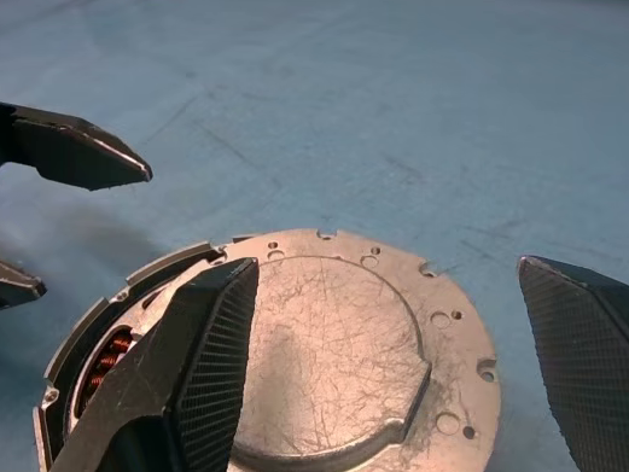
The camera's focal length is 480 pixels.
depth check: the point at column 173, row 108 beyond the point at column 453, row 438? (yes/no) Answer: Yes.
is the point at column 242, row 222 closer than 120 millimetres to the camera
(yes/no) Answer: No.
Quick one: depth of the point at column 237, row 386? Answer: Around 90 millimetres.
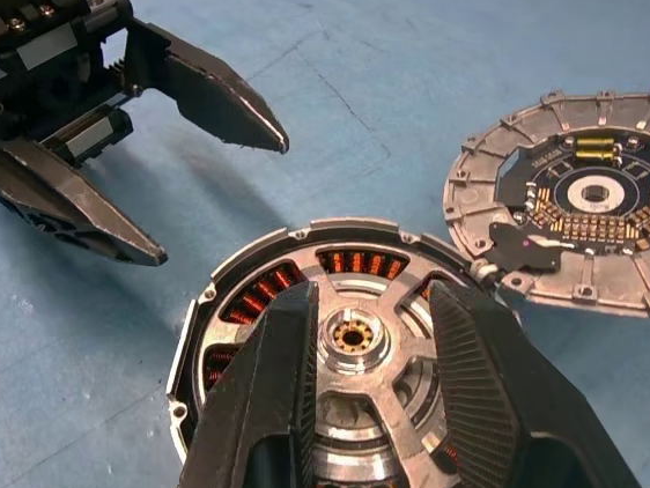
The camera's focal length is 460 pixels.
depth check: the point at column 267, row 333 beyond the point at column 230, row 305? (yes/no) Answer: No.
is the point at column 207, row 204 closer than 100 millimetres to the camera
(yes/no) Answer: No.
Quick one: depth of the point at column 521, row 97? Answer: Around 249 millimetres.
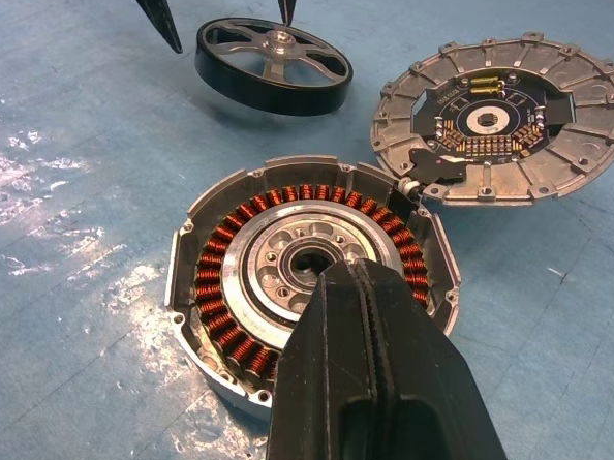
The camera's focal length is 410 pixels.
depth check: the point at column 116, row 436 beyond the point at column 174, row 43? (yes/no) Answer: No.
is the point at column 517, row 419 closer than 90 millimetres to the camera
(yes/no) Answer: No.
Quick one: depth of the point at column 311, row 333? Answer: Around 72 millimetres.
